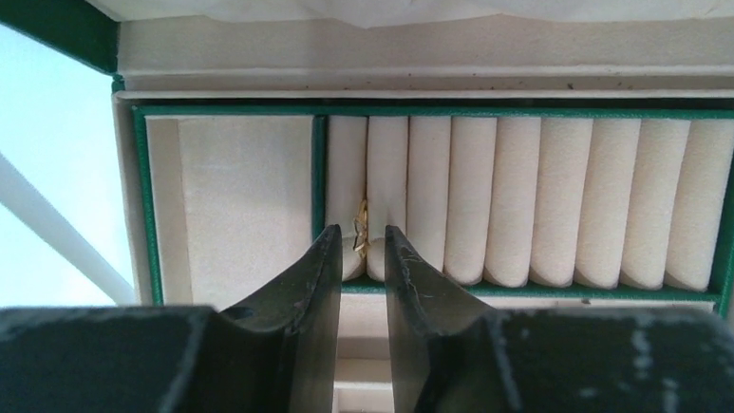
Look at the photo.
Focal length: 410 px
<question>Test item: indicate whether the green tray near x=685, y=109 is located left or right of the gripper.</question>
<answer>Right</answer>
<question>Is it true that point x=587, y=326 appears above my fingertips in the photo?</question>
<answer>No</answer>
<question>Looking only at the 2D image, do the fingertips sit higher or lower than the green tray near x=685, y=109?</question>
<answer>Lower</answer>
